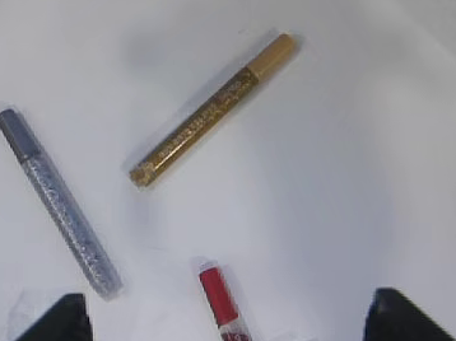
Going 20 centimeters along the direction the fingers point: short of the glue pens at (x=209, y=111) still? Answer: yes
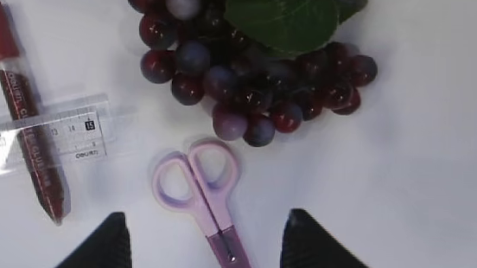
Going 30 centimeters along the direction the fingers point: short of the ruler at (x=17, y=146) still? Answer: no
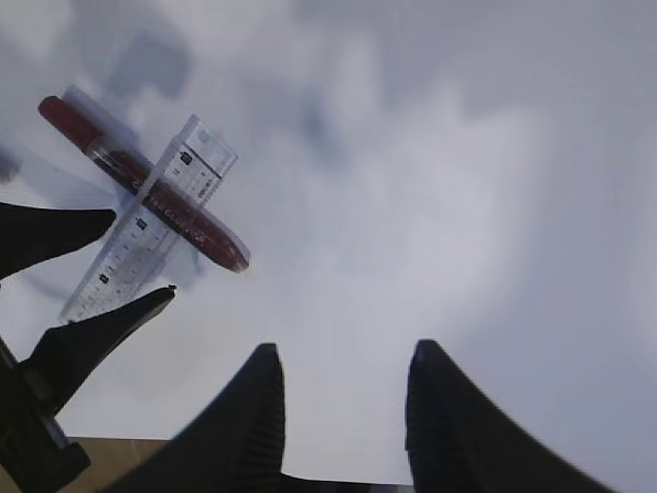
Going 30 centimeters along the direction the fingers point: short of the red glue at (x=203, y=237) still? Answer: no
